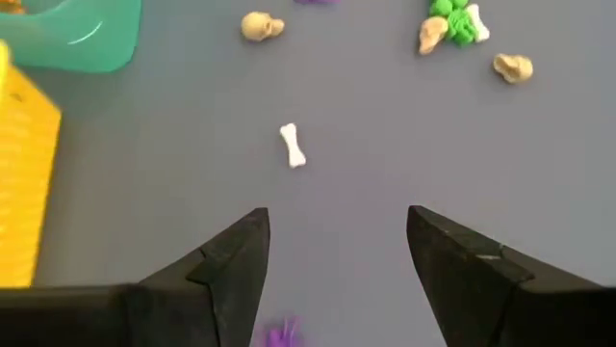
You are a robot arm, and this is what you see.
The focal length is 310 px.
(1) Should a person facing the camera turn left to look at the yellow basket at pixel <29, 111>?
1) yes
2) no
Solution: 2
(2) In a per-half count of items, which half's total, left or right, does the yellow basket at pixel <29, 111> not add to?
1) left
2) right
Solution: 2
